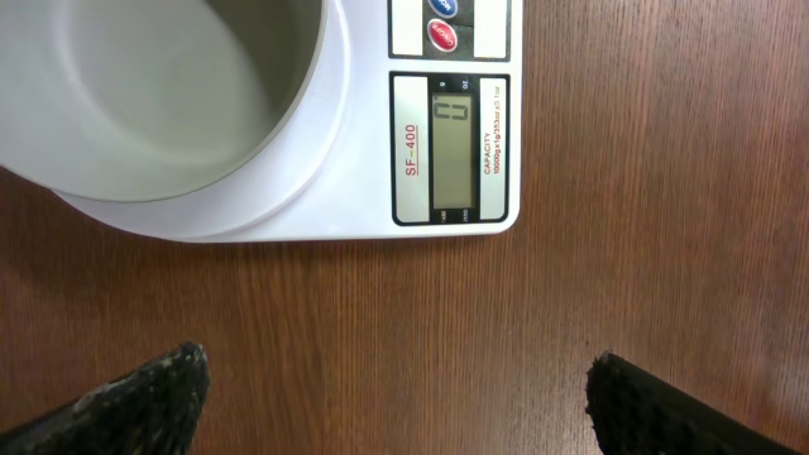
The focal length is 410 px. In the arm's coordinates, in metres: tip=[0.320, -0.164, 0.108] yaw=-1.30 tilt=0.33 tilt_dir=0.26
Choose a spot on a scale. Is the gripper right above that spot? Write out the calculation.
Scale: pixel (388, 163)
Spot straight below the gripper: (403, 265)
Error right in the image ≈ -0.007 m
Error up in the image ≈ 0.052 m
Image right, in the arm's axes = (cos(yaw), sin(yaw)) = (cos(-1.30), sin(-1.30)) = (0.267, -0.964)
Image up, in the arm's axes = (-sin(yaw), cos(yaw)) = (0.964, 0.267)
Move = error right · image right + error up · image up = -0.007 · (0.267, -0.964) + 0.052 · (0.964, 0.267) = (0.048, 0.021) m
New position = tip + move = (0.320, -0.164) + (0.048, 0.021) = (0.368, -0.143) m
Length of the move = √(0.048² + 0.021²) = 0.052 m
Lined up (within 0.02 m)? 0.052 ≥ 0.02, so no
